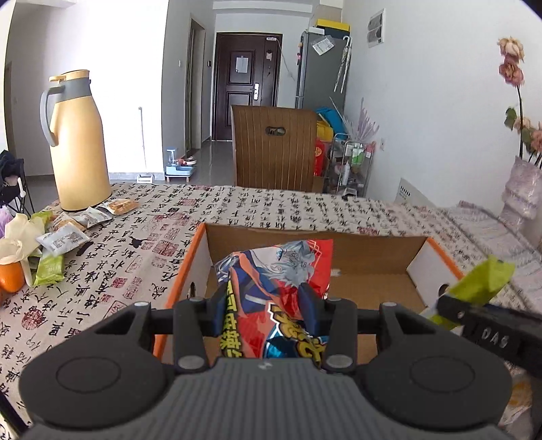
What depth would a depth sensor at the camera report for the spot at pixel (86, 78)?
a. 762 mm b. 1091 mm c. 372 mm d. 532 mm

c.

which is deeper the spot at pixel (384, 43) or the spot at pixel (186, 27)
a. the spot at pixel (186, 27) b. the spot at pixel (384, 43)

a.

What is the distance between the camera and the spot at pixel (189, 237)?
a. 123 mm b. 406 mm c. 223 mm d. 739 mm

b.

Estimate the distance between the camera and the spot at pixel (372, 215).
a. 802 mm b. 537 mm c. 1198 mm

b.

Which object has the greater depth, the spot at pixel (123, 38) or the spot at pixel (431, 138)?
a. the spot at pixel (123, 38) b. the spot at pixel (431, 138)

a.

